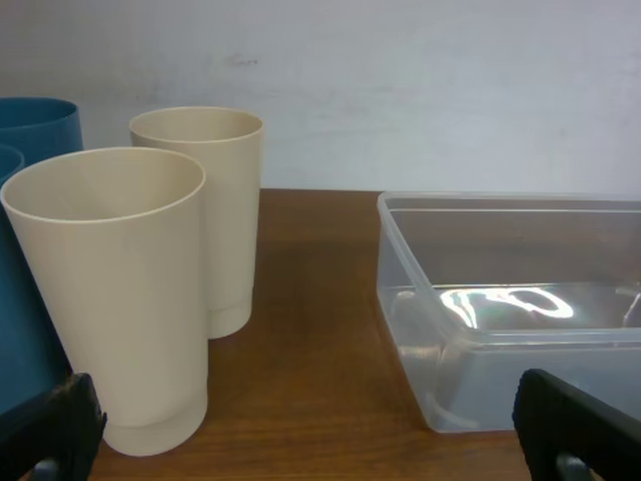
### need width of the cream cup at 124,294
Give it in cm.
7.5

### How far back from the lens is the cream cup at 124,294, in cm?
19.1

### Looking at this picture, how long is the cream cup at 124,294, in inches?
7.0

